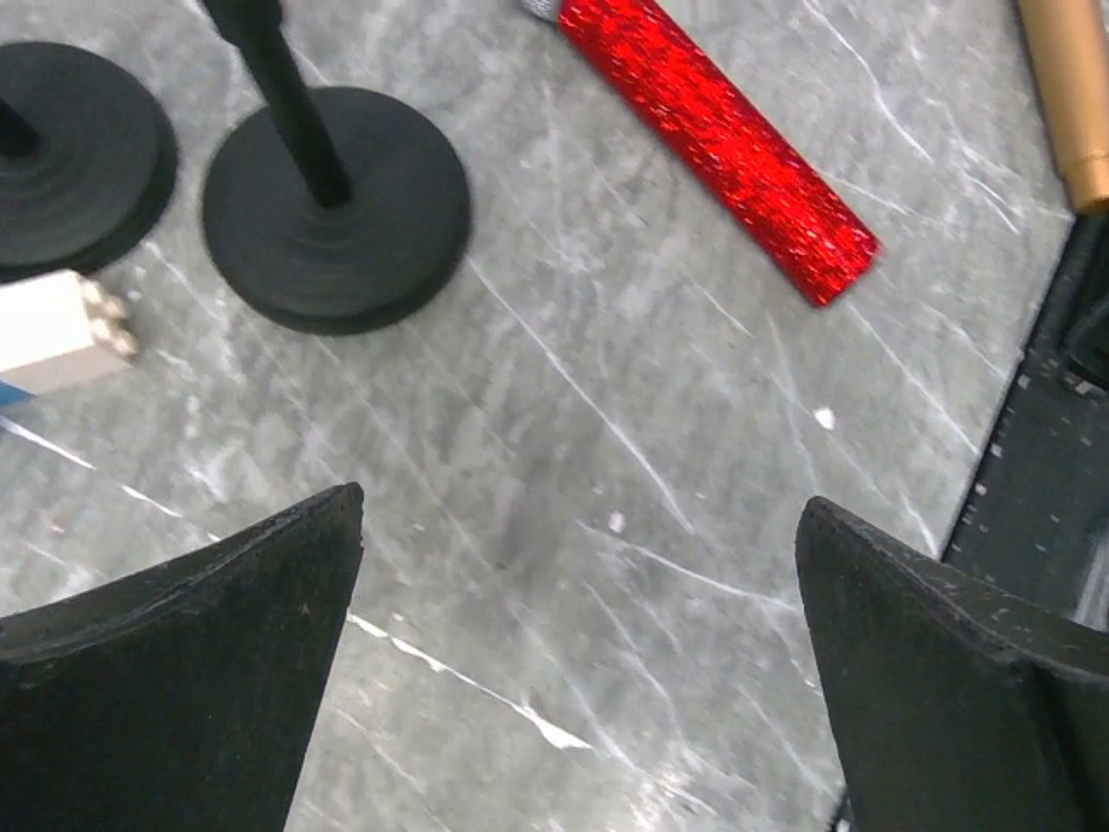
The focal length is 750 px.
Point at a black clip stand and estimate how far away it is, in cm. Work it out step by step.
Pixel: (337, 203)
Endpoints: (212, 166), (462, 168)
Apparent span = √((462 - 212)² + (168 - 166)²) = 250 px
True span ≈ 10.5 cm
Depth = focal length · true span / apparent span = 750 · 10.5 / 250 = 31.5 cm
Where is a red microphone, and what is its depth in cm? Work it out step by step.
Pixel: (622, 33)
Endpoints: (675, 152), (739, 91)
Apparent span = √((739 - 675)² + (152 - 91)²) = 88 px
True span ≈ 3.8 cm
Depth = focal length · true span / apparent span = 750 · 3.8 / 88 = 32.4 cm
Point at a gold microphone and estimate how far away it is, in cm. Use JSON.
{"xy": [1066, 44], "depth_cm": 37.3}
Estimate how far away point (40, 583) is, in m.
0.29
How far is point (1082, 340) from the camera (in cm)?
35.3
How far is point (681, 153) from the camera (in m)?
0.34
